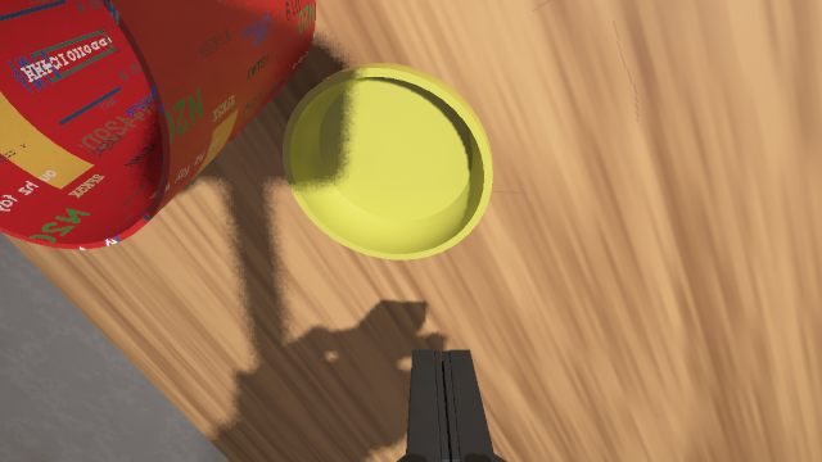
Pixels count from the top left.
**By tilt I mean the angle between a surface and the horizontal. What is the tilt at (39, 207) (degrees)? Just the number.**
89

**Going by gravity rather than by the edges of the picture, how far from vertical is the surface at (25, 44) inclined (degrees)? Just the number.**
2

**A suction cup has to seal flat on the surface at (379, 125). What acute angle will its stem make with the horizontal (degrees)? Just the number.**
90

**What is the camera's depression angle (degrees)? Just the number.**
54

